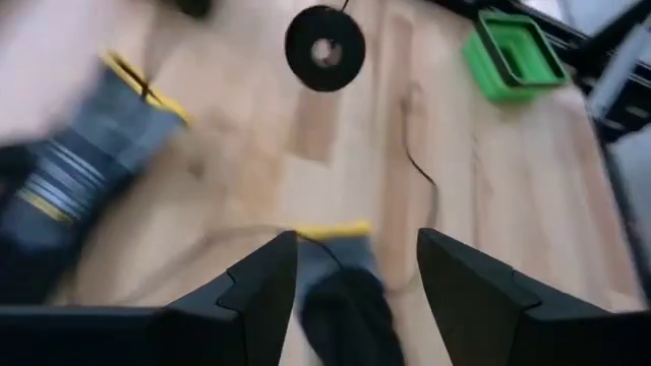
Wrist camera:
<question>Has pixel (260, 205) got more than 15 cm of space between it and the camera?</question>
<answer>Yes</answer>
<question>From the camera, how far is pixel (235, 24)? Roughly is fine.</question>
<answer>35 cm</answer>
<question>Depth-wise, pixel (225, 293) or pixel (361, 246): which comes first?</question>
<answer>Pixel (225, 293)</answer>
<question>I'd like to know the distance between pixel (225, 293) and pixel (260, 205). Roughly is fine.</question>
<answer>22 cm</answer>
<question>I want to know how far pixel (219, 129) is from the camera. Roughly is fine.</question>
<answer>30 cm</answer>
